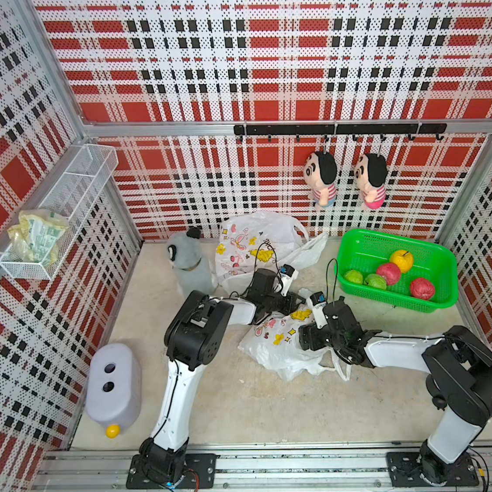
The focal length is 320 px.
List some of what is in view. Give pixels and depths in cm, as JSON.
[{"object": "blue-dressed hanging doll", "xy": [320, 169], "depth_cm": 92.5}, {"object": "pink-dressed hanging doll", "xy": [371, 172], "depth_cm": 94.0}, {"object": "black hook rail", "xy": [410, 130], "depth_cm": 90.3}]
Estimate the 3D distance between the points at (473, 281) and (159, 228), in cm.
115.4
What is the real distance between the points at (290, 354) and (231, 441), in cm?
25.8
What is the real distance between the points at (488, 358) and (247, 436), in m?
0.577
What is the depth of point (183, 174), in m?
1.054
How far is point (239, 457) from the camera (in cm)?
78.1
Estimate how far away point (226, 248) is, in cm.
114.6
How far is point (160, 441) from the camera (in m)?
0.644
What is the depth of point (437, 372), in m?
0.494
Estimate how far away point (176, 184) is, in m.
1.087
